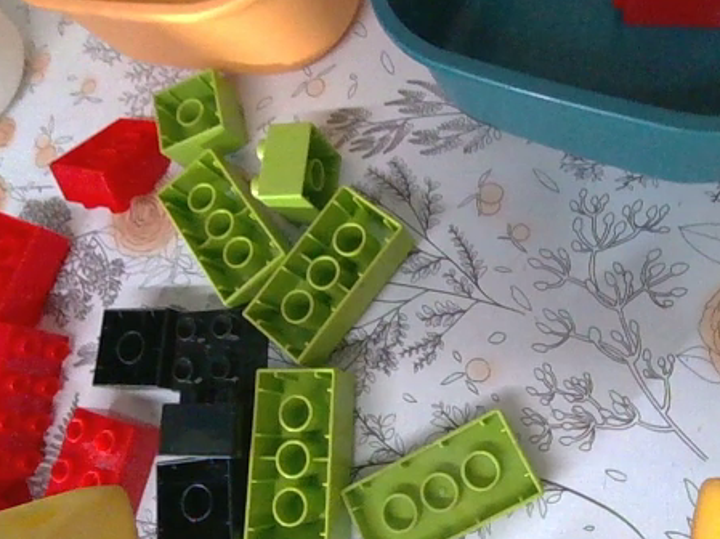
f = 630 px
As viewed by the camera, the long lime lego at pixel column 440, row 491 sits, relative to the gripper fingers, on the right.
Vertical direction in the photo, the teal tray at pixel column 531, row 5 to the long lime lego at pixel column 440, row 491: down.
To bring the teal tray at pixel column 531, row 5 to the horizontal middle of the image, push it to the left.
